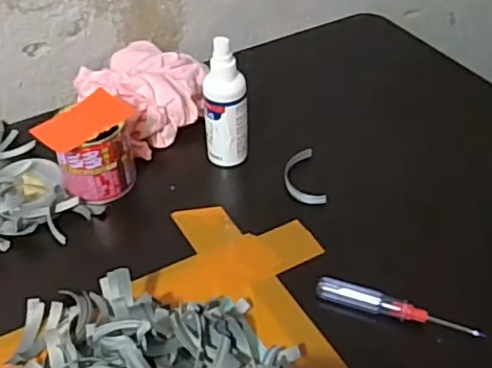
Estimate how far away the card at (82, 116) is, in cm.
53.4
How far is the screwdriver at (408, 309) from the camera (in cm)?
45.5
